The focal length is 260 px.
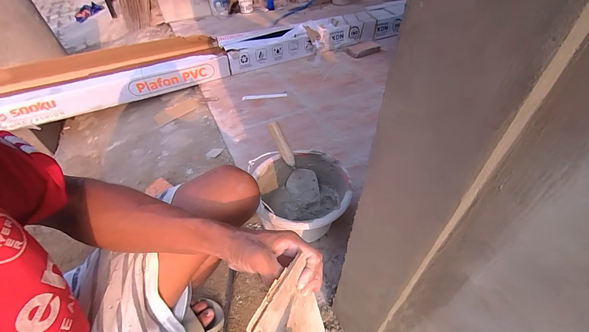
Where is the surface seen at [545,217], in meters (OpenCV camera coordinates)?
(0.159, 0.033, 0.168)

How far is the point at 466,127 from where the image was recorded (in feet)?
0.570

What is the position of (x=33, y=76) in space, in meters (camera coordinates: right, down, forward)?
(-1.154, -0.397, 1.154)

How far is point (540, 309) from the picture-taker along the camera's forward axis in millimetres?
192

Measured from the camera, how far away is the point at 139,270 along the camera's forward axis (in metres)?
0.364

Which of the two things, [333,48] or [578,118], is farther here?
[333,48]

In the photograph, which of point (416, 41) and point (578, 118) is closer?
point (578, 118)

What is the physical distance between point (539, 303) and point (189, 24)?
226.8cm

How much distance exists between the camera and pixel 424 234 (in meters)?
0.242

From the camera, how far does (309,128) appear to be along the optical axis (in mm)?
1030

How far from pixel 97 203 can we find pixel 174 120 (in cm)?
94.2

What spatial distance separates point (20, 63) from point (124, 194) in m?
1.325

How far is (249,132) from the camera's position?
1.025 meters

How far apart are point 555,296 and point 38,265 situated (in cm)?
40.7

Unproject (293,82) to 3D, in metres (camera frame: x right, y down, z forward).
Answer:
(-0.008, -0.403, 1.265)

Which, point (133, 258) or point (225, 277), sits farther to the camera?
point (225, 277)

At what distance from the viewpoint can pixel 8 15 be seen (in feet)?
3.562

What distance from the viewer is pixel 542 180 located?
0.532 ft

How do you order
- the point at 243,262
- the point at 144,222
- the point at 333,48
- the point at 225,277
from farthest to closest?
the point at 333,48, the point at 225,277, the point at 144,222, the point at 243,262

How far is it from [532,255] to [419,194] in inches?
3.24

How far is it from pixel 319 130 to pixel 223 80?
602mm

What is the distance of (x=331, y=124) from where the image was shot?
1052 mm

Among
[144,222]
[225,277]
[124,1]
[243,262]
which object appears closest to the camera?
[243,262]
